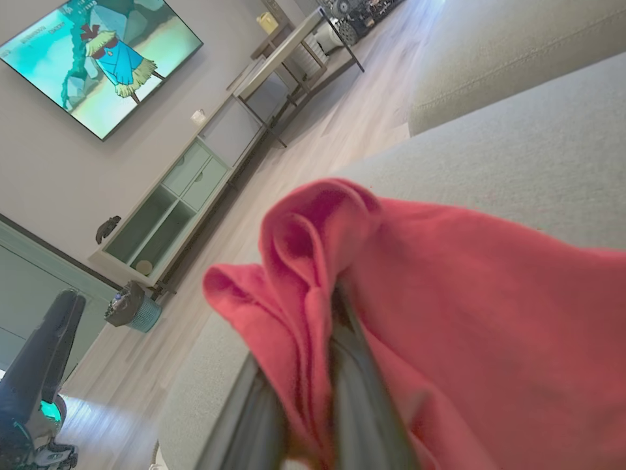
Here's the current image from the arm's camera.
What's the camera's distance to the spot at pixel (156, 123) in m? -> 2.41 meters.
Distance of the spot at pixel (318, 140) from the lens in m? -> 1.93 meters.
Quick sanity check: the spot at pixel (24, 266) more than 1.5 meters out from the camera? -> Yes.
Estimate the camera's range to the spot at pixel (196, 185). [m] -> 2.22 meters.
Is the gap between the camera and the spot at pixel (152, 217) smaller than 5 meters? -> Yes.
Has the spot at pixel (349, 97) got more than 1.5 meters of space between it and the camera? -> Yes.
Where along the depth axis is the spot at pixel (100, 83), counting from the camera in m? -> 2.13 meters.
What's the 3D distance the spot at pixel (100, 83) to the spot at pixel (349, 97) in m? -> 1.64 meters.
